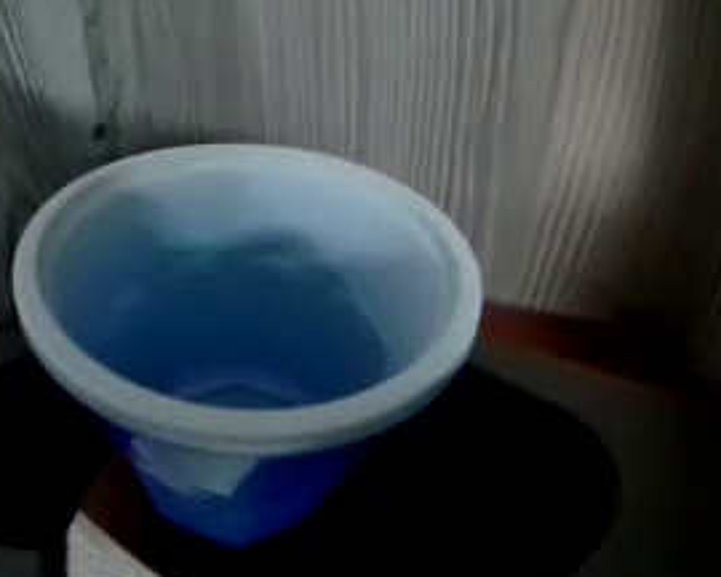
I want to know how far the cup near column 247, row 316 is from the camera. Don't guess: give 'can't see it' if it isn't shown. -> 10.7 cm
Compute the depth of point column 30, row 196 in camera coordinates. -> 12.8 cm
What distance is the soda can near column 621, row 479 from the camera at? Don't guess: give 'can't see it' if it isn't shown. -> can't see it
